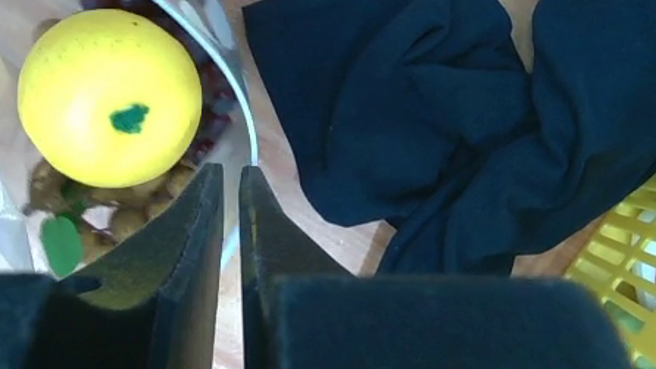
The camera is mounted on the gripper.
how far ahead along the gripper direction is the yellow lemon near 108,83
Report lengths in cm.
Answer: 7.0 centimetres.
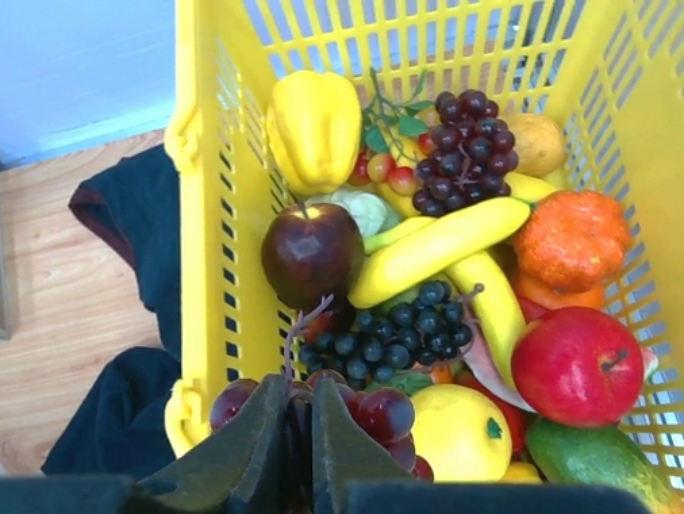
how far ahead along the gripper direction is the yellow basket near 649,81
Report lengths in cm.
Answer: 26.6 centimetres.
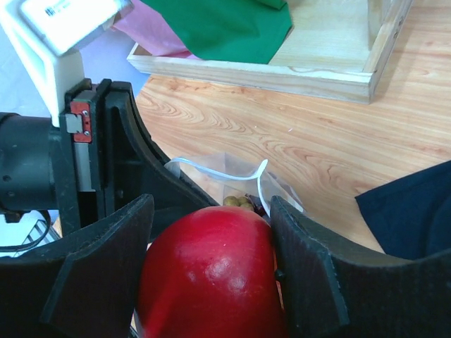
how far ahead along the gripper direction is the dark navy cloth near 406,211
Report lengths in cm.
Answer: 9.1 centimetres.
